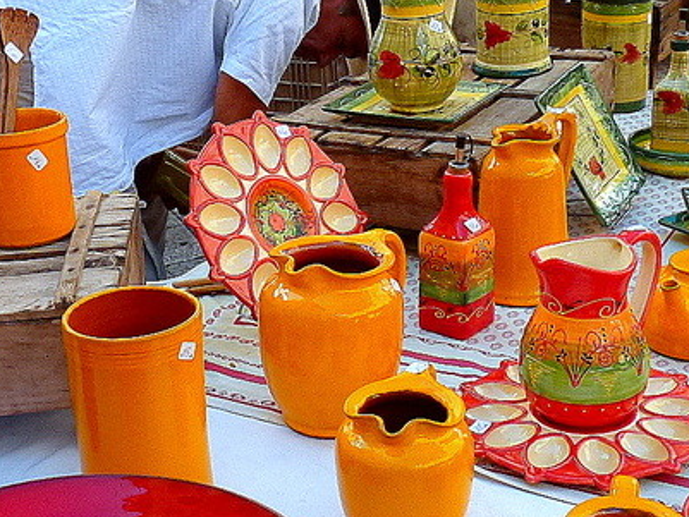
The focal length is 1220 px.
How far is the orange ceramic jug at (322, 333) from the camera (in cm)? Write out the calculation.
Opposite edges: (327, 235), (327, 439)
Actual span: about 22.2 cm
Span in pixels = 439 - 235 = 204 px
Depth = focal length * actual span / span in pixels = 1220 * 22.2 / 204 = 132.8 cm
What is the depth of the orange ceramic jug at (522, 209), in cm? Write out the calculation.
Opposite edges: (542, 115), (525, 306)
Actual span: about 26.3 cm
Span in pixels = sqrt((542 - 525)^2 + (306 - 115)^2) = 192 px
Depth = focal length * actual span / span in pixels = 1220 * 26.3 / 192 = 167.1 cm
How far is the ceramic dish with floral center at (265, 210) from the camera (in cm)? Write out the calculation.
Opposite edges: (255, 115), (350, 234)
Actual span: about 20.8 cm
Span in pixels = sqrt((350 - 255)^2 + (234 - 115)^2) = 152 px
Depth = focal length * actual span / span in pixels = 1220 * 20.8 / 152 = 166.9 cm
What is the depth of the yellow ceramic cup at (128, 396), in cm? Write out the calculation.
Opposite edges: (139, 285), (139, 475)
Actual span: about 18.0 cm
Span in pixels = 475 - 285 = 190 px
Depth = focal length * actual span / span in pixels = 1220 * 18.0 / 190 = 115.6 cm
